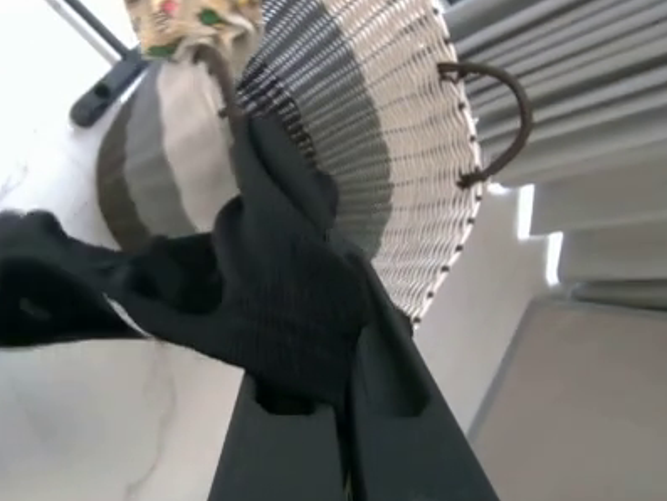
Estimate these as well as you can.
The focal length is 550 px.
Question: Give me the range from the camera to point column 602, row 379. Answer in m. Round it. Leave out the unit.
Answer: 1.27

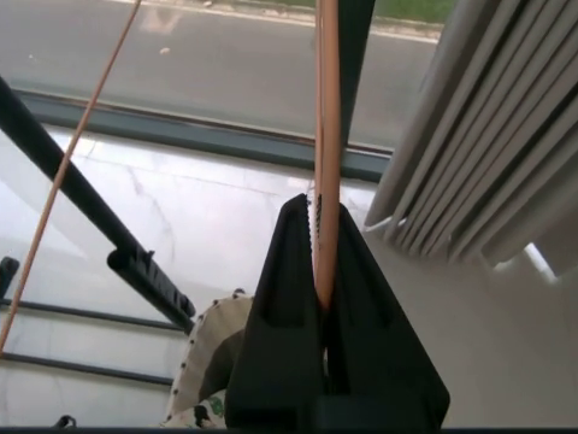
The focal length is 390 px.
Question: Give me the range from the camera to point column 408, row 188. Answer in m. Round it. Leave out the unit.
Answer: 0.99

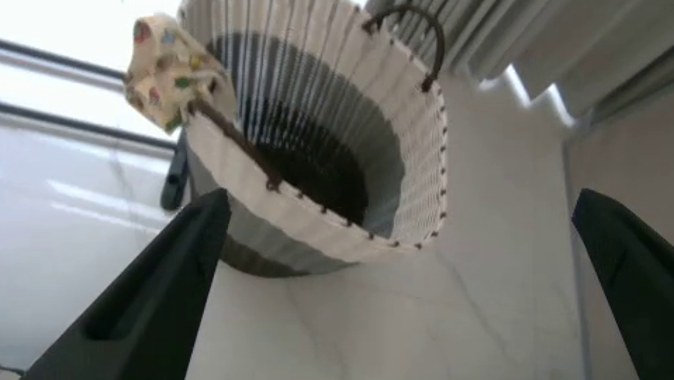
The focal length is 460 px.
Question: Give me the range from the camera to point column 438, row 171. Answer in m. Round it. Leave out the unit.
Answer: 0.70

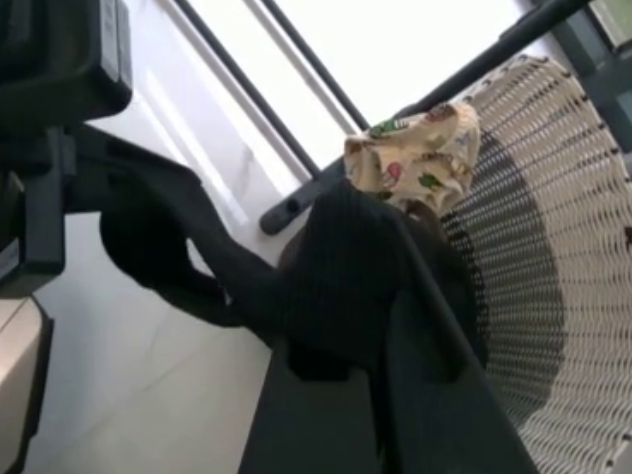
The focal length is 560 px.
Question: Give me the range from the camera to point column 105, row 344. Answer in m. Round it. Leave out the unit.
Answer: 0.85

